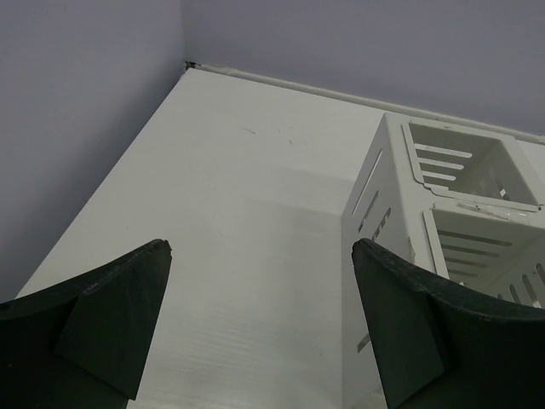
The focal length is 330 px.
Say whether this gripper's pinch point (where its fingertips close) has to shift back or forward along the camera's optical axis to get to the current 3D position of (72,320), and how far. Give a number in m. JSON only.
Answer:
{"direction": "back", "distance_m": 0.070}

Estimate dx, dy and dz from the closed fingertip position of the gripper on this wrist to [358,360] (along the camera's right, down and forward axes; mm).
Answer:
(61, 84, 70)

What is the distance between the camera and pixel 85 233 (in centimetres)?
29.5

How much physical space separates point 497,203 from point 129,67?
40.6cm

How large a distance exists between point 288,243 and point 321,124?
0.215 metres

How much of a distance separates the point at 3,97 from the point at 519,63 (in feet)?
2.031

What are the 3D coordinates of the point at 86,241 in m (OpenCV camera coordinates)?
(-0.165, 0.028, 0.290)

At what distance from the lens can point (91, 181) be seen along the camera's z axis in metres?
0.369

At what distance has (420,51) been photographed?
0.494m

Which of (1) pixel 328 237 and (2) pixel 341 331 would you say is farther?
(1) pixel 328 237

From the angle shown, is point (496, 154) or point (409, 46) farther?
point (409, 46)

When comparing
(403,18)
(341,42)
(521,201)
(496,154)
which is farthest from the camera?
(341,42)

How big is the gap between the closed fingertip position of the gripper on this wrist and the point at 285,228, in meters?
0.184

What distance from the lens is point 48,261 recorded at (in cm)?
27.2

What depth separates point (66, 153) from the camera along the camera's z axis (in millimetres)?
322

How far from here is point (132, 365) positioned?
111 mm

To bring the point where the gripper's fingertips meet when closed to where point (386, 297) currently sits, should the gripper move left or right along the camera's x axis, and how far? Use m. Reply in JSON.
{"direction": "right", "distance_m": 0.043}

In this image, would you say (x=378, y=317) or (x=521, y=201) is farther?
(x=521, y=201)

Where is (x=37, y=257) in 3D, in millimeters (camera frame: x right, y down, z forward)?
(-220, 45, 306)

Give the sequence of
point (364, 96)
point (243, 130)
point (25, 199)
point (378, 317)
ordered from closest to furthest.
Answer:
1. point (378, 317)
2. point (25, 199)
3. point (243, 130)
4. point (364, 96)

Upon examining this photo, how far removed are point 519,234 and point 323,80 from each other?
42.6 centimetres

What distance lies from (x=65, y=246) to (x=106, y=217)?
0.138 ft

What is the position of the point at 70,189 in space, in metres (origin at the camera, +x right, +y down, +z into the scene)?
(-0.208, -0.020, 0.336)

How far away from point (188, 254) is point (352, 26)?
1.345 feet

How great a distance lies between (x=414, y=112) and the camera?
54.8 cm

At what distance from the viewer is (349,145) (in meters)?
0.442

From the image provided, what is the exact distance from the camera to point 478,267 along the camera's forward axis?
8.88 inches
